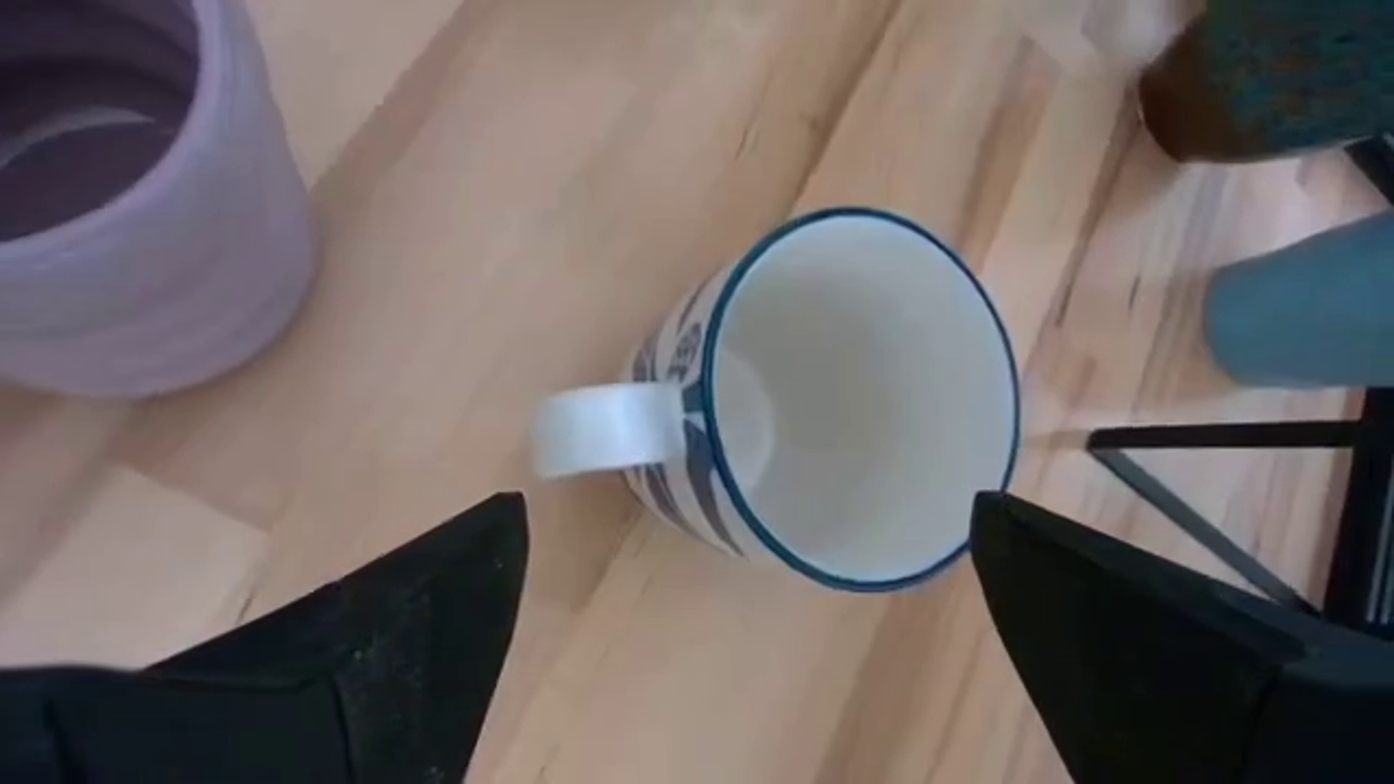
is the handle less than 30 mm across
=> Yes
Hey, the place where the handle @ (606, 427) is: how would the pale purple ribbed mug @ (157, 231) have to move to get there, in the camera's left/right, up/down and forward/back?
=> Right: 68 mm / down: 33 mm / forward: 32 mm
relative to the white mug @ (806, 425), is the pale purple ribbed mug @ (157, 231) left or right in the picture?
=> Left
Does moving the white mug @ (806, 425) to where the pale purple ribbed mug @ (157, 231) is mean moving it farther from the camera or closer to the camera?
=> Closer
